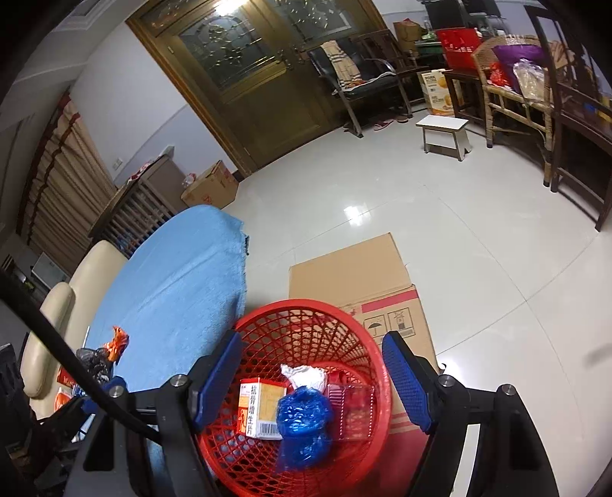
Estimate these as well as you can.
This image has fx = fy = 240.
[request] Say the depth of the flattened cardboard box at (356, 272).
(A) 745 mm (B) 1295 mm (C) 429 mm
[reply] (C)
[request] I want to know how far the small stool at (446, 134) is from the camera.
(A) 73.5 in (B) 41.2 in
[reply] (B)
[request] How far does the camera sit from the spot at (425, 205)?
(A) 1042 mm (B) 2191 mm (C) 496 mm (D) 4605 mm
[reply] (A)
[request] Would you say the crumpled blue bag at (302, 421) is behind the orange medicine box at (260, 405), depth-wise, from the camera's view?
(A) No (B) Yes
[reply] (A)
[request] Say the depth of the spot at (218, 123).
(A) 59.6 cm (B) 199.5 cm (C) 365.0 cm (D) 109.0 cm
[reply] (B)
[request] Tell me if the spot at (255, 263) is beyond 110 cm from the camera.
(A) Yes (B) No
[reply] (A)
